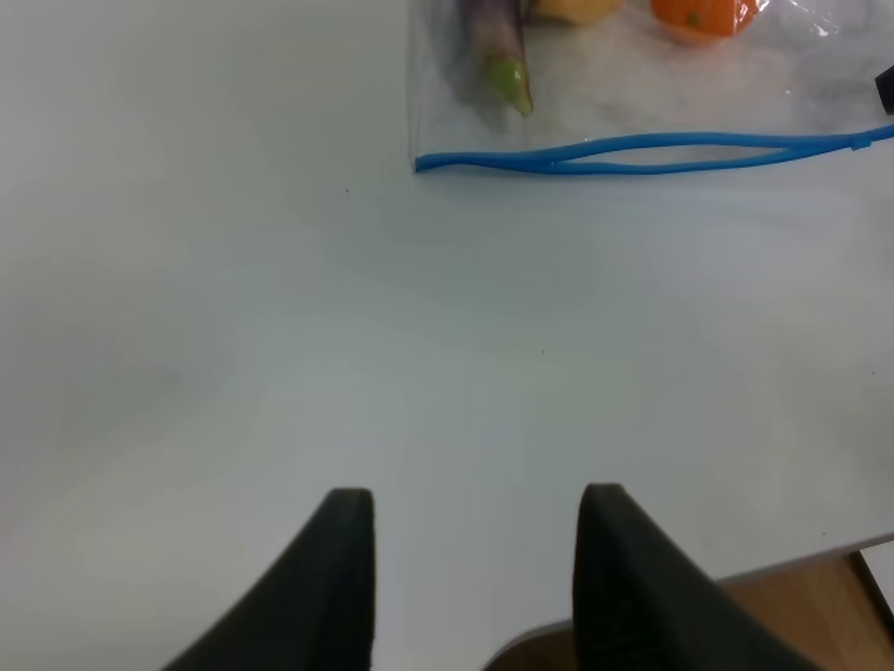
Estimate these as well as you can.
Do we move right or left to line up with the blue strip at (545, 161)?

right

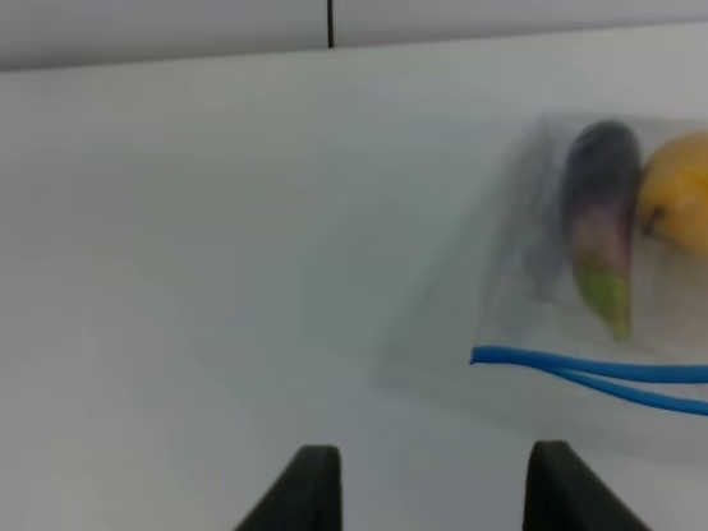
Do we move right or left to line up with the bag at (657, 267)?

right

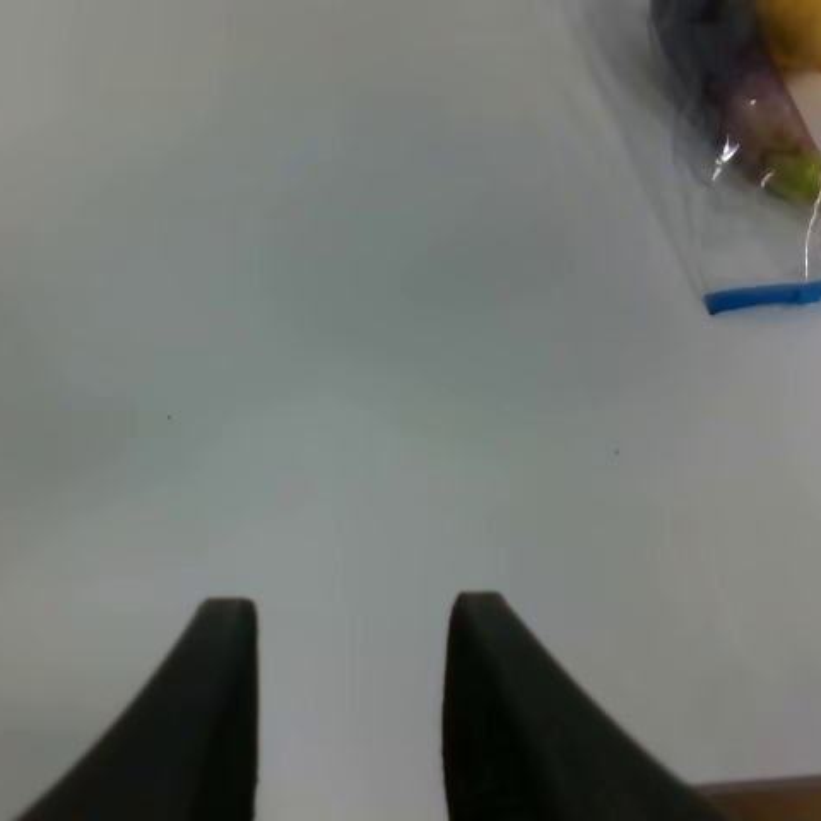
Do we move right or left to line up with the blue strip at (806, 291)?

right

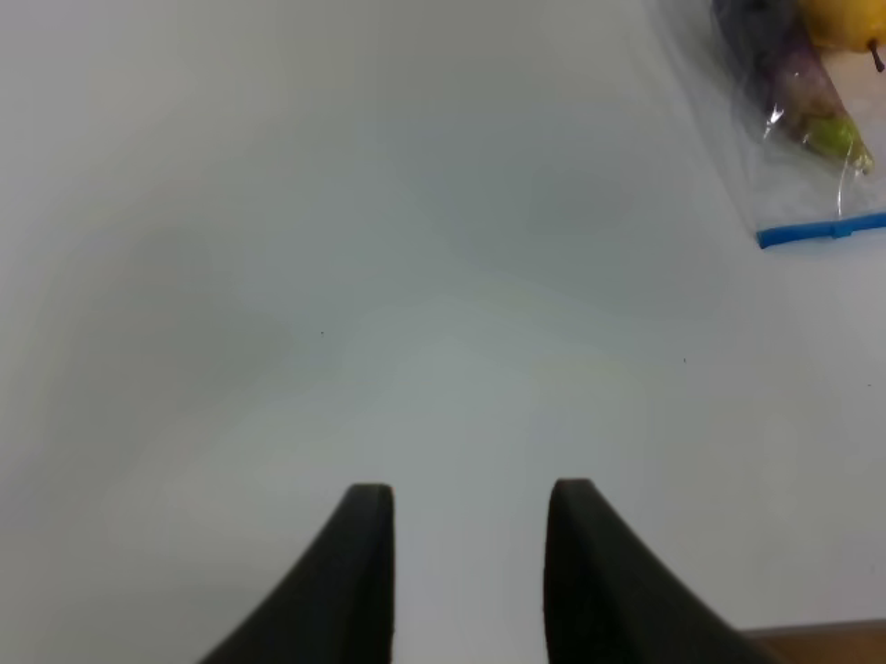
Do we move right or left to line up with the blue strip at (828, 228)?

right

